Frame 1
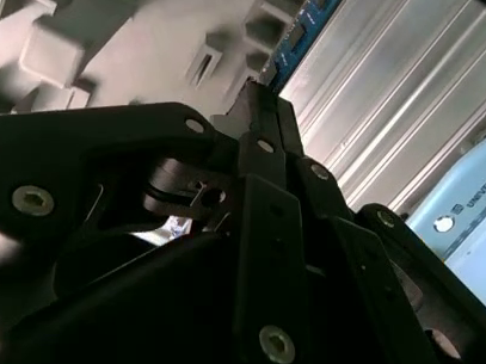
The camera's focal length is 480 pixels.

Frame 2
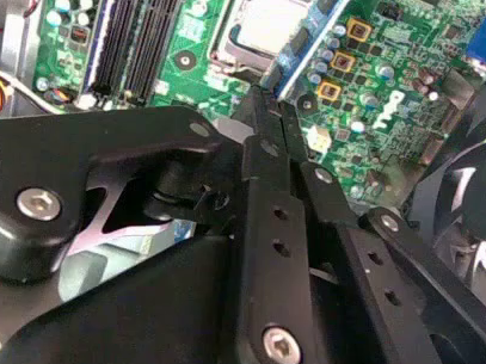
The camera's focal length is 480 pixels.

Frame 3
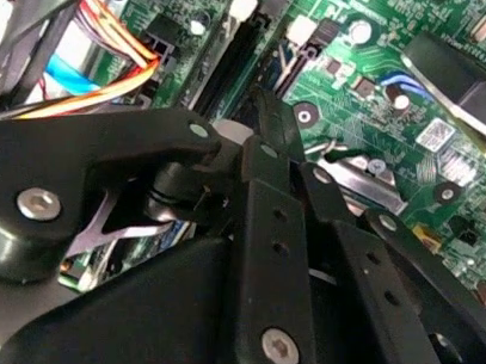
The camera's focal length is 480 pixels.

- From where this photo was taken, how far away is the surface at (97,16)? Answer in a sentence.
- The distance from the camera to the surface at (97,16) comes out to 12.8 centimeters.
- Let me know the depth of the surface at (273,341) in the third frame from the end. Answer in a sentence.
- The z-distance from the camera to the surface at (273,341) in the third frame from the end is 7.0 centimeters.
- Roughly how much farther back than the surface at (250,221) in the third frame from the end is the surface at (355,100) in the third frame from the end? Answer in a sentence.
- The depth of the surface at (355,100) in the third frame from the end exceeds that of the surface at (250,221) in the third frame from the end by 30.6 centimeters.
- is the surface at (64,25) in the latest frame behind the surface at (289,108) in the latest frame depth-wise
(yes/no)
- no
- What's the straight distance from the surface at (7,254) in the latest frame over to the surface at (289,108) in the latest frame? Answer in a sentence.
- The surface at (7,254) in the latest frame and the surface at (289,108) in the latest frame are 11.3 centimeters apart.
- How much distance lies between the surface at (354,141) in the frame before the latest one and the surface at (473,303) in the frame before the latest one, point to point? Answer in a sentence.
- Taking depth into account, the surface at (354,141) in the frame before the latest one and the surface at (473,303) in the frame before the latest one are 19.5 centimeters apart.
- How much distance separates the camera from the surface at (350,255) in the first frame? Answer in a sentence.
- The camera sees the surface at (350,255) in the first frame at a depth of 9.6 centimeters.
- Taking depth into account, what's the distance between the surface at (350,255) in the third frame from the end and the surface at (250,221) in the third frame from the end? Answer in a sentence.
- The surface at (350,255) in the third frame from the end and the surface at (250,221) in the third frame from the end sit about 2.2 centimeters from each other.
